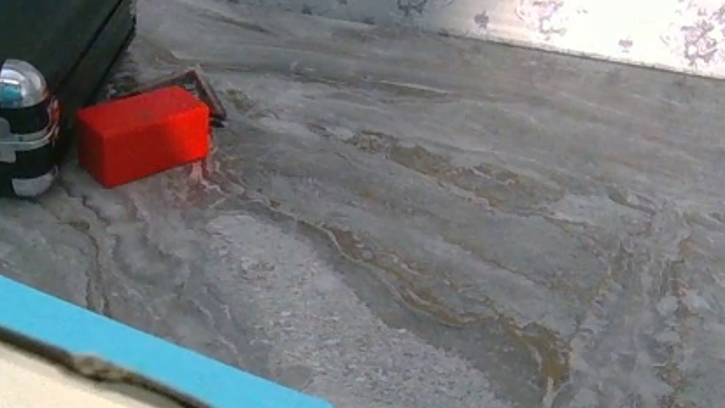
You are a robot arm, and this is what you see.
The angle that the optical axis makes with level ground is 34 degrees.
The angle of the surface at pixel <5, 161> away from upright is 3 degrees.
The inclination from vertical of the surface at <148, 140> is 1 degree.
